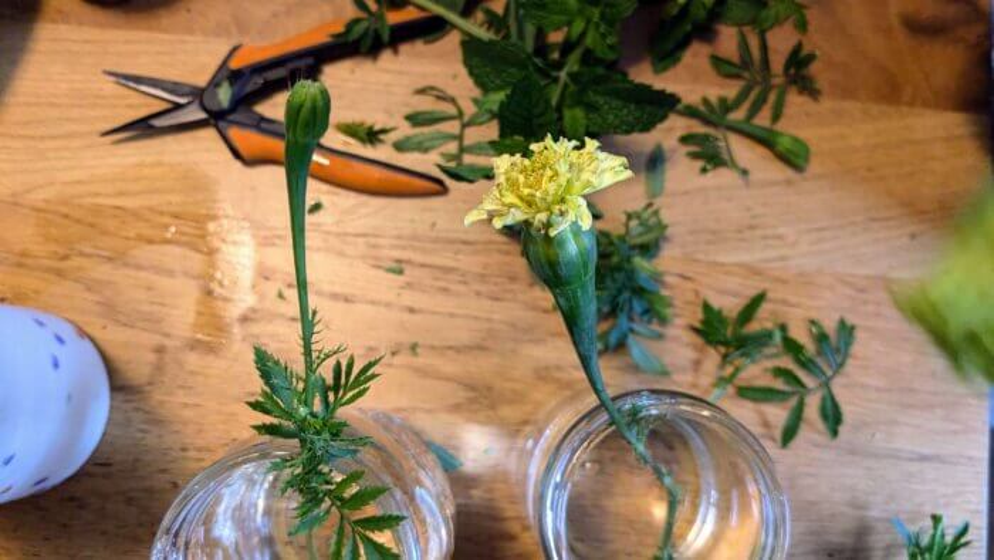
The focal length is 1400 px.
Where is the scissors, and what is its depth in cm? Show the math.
Location: (270, 132)
Edge pixels: (105, 73), (443, 184)
Size in the image = sqrt((443 - 105)**2 + (184 - 73)**2) = 356 px
Physical size ~ 15.1 cm
Distance = focal length * physical size / size in the image = 1400 * 15.1 / 356 = 59.4 cm
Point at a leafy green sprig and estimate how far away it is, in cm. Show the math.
Location: (632, 287)
Edge pixels: (632, 211), (639, 368)
Size in the image = sqrt((639 - 632)**2 + (368 - 211)**2) = 157 px
Physical size ~ 6.7 cm
Distance = focal length * physical size / size in the image = 1400 * 6.7 / 157 = 59.7 cm
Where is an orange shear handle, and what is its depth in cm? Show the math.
Location: (340, 167)
Edge pixels: (226, 135), (445, 192)
Size in the image = sqrt((445 - 226)**2 + (192 - 135)**2) = 226 px
Physical size ~ 9.6 cm
Distance = focal length * physical size / size in the image = 1400 * 9.6 / 226 = 59.5 cm
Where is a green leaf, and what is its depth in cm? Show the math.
Location: (621, 103)
Edge pixels: (501, 134), (669, 112)
Size in the image = sqrt((669 - 501)**2 + (134 - 112)**2) = 169 px
Physical size ~ 6.9 cm
Distance = focal length * physical size / size in the image = 1400 * 6.9 / 169 = 57.2 cm
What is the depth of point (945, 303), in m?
0.550
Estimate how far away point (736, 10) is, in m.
0.587
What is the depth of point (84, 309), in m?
0.589
